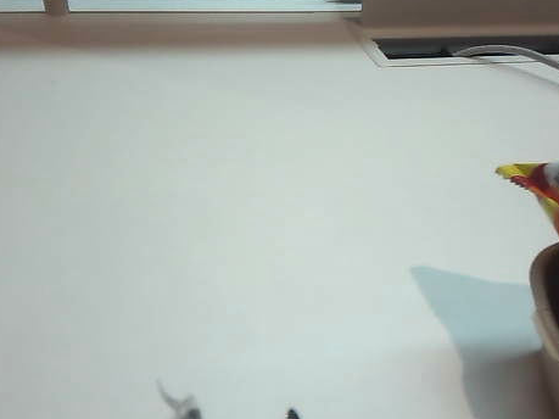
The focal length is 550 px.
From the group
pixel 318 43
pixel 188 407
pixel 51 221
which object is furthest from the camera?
pixel 318 43

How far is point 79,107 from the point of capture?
425 mm

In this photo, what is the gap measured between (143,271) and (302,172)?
131mm

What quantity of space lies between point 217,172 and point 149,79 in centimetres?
15.2

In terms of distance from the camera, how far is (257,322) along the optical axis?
0.265 metres

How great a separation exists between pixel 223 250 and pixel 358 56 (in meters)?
0.306

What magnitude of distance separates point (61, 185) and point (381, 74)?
29.7 centimetres

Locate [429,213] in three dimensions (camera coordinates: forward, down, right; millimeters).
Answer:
(340, 3, 93)

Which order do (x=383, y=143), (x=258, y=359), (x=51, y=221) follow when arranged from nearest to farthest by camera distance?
1. (x=258, y=359)
2. (x=51, y=221)
3. (x=383, y=143)

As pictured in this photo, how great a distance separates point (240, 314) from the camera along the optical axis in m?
0.269

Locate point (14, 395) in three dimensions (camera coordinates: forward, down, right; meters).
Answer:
(0.230, 0.076, -0.108)

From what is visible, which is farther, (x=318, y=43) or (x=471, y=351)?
(x=318, y=43)

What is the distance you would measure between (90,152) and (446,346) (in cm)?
25.9

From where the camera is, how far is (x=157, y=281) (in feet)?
0.932

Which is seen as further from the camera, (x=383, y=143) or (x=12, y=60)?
(x=12, y=60)

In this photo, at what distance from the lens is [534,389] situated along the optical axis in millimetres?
241

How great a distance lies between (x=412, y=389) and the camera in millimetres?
239

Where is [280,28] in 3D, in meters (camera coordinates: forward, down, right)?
(0.588, -0.192, 0.001)

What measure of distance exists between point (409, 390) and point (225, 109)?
0.892ft

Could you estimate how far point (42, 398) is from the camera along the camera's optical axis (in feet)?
0.751

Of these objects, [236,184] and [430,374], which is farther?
[236,184]

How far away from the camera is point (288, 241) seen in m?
0.313

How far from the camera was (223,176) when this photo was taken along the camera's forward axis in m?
0.362
